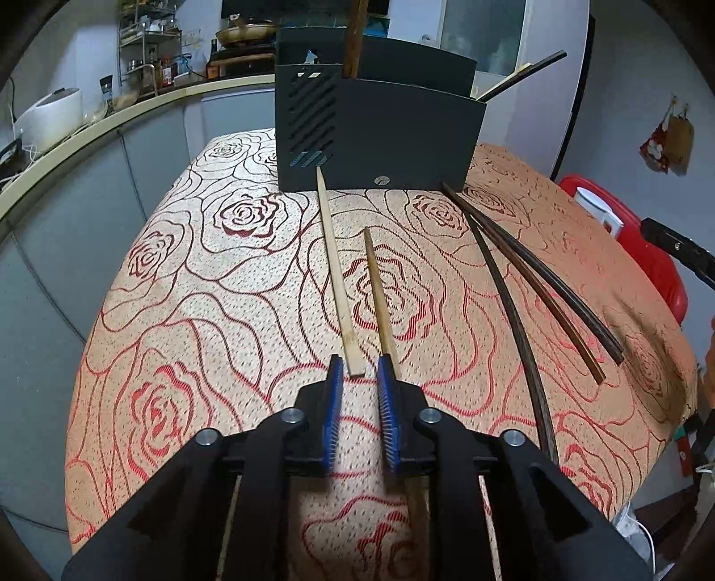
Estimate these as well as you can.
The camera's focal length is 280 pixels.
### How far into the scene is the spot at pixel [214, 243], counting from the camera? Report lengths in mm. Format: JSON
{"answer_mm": 192}

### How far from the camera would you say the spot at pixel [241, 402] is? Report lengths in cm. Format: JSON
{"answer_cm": 11.4}

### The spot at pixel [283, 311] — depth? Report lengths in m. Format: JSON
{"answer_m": 0.153}

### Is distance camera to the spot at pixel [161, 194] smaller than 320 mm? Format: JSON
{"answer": false}

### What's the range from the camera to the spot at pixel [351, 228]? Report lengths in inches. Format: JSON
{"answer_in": 8.5}

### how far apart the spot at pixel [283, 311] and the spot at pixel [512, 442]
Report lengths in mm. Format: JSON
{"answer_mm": 130}

